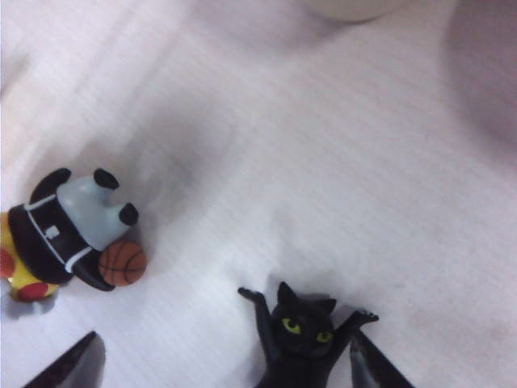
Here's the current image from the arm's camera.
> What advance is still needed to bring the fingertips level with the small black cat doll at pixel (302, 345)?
0.5 centimetres
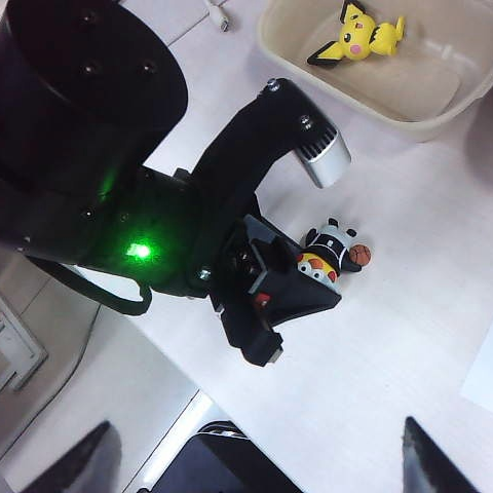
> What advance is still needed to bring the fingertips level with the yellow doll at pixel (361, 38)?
33.3 centimetres
